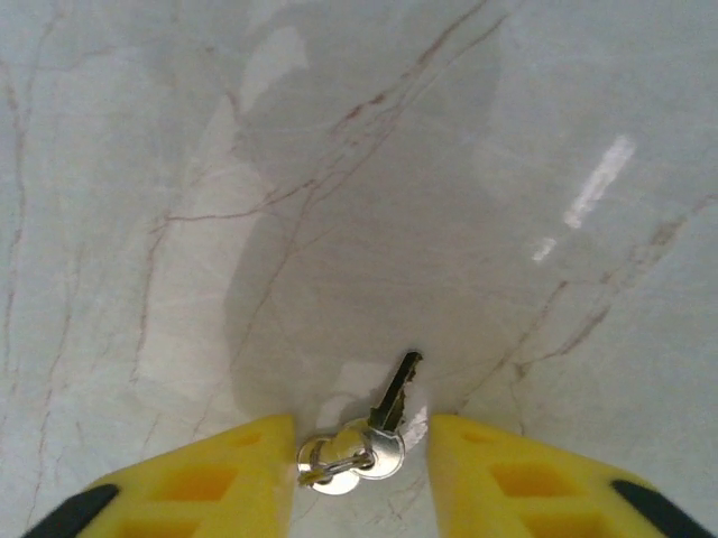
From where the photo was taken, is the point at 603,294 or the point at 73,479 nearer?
the point at 603,294

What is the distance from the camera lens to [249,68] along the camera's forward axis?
0.215ft

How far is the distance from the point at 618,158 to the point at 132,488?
0.288 feet

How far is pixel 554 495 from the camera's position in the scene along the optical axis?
0.065m

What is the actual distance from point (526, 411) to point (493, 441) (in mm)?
15

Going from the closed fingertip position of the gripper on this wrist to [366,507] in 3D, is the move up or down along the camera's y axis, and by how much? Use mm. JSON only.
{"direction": "down", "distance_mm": 20}

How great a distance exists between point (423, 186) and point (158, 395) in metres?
0.069

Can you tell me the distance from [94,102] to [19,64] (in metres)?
0.012

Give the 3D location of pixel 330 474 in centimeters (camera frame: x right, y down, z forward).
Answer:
(-0.5, 4.2, 9.1)

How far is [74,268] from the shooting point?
0.268ft

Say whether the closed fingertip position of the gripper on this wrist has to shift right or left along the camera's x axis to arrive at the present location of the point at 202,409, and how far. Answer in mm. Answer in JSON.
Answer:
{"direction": "left", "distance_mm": 34}

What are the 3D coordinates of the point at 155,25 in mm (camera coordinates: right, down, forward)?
(-29, -36, 64)

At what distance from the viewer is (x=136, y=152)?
7.2cm

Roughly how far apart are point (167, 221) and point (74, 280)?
0.078 feet

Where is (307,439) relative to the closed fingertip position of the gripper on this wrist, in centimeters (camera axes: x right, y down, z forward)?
(-1.1, 0.1, 0.1)

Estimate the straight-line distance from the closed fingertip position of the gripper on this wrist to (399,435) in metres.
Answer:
0.008

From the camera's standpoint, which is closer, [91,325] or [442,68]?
[442,68]

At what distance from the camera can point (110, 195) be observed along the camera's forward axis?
75 millimetres

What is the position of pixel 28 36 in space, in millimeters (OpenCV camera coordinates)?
(-49, -35, 66)

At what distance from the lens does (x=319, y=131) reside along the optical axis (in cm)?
6.8

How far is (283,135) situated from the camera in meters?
0.069

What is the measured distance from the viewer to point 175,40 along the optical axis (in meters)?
0.065

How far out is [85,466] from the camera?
0.104 m

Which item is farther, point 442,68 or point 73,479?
point 73,479

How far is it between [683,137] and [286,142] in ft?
0.196
